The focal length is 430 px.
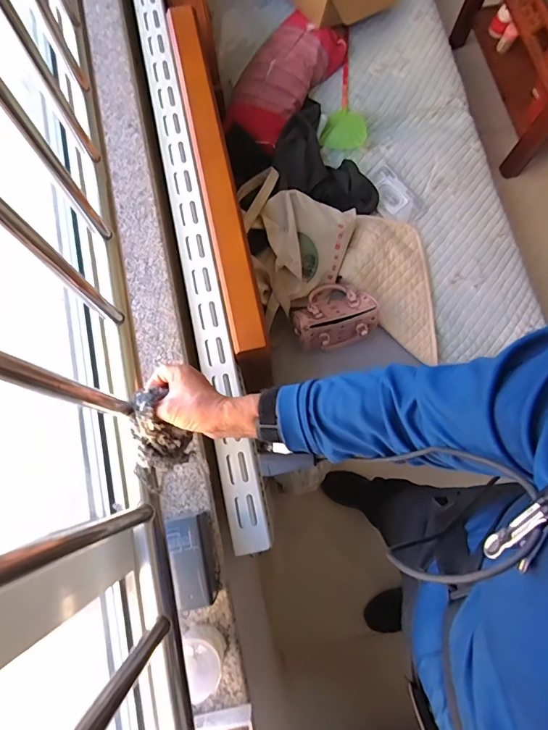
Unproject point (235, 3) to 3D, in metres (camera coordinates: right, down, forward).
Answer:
(-0.107, -0.996, 1.182)

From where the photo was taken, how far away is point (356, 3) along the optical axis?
3.907 feet

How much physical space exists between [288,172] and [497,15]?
3.923 feet

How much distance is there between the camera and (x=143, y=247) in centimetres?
77.2

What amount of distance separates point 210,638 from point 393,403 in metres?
0.48

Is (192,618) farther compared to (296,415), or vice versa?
(192,618)

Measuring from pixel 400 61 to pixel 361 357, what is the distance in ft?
3.01

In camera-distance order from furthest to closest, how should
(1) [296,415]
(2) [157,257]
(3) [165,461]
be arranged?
(2) [157,257]
(3) [165,461]
(1) [296,415]

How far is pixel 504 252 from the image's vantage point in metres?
1.16

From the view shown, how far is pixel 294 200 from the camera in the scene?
3.302 feet

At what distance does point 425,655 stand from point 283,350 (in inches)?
28.03

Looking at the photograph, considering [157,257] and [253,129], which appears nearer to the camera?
[157,257]

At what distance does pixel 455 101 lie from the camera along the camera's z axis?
51.34 inches

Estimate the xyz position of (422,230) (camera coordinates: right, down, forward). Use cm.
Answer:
(40.1, -36.4, 116.1)

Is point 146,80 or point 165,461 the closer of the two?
point 165,461

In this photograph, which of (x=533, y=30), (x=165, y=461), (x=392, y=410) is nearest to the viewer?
(x=392, y=410)

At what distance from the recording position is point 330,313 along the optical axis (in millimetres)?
1008

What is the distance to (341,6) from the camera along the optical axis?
3.868 feet

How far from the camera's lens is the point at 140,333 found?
0.74 meters

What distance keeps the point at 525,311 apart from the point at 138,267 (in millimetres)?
994

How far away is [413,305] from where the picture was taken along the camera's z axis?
108.6 cm

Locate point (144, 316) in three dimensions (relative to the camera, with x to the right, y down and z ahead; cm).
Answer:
(-22.5, -8.5, 74.6)

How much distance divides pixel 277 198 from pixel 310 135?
0.841 ft
